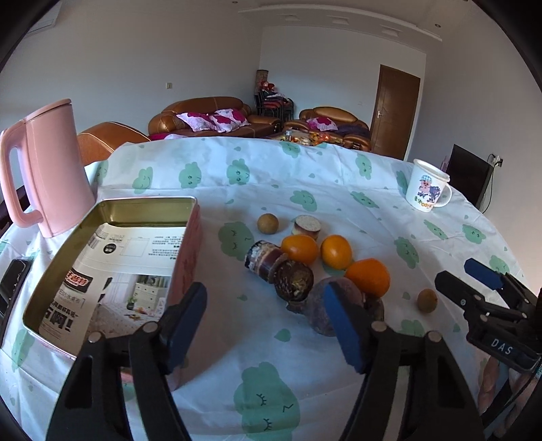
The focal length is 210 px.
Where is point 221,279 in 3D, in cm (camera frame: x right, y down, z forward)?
(-4.4, 4.8, 20.1)

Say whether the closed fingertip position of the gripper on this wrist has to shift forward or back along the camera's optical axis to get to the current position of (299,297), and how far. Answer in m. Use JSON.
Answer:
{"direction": "forward", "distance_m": 0.042}

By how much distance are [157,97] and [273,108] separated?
2.299 m

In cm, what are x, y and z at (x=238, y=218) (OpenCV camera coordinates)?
(-3.7, -1.9, 28.5)

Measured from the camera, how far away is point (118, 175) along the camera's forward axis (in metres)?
0.334

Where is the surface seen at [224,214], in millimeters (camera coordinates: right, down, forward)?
(-58, -25, 291)

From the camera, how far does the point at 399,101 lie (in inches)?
114.77

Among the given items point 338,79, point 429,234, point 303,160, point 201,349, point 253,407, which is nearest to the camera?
point 253,407

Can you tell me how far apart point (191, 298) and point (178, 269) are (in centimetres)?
7.2

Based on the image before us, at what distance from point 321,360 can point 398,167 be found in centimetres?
51.1

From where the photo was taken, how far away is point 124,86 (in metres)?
1.527

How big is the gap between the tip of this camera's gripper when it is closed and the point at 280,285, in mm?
51

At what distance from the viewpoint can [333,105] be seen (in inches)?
138.93

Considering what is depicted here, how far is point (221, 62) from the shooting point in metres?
2.656

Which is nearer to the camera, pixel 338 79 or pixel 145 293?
pixel 145 293

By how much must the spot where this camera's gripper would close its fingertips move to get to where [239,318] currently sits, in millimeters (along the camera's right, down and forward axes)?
(-22, 40, 37)

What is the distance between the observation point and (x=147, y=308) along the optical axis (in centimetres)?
16.1

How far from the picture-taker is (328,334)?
0.142m

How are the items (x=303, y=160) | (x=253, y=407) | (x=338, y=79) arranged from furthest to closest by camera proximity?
(x=338, y=79)
(x=303, y=160)
(x=253, y=407)

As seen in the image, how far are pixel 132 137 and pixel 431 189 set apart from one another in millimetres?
1399

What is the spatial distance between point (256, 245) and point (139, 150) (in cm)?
35.1

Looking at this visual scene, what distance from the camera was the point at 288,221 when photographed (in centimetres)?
28.9

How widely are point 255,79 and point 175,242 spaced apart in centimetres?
483.0

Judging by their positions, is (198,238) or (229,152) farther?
(229,152)

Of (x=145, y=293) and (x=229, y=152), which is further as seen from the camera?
(x=229, y=152)

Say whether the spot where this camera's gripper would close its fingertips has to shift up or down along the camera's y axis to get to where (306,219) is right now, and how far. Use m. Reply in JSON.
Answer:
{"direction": "up", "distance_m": 0.050}

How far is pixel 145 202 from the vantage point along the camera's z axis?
9.12 inches
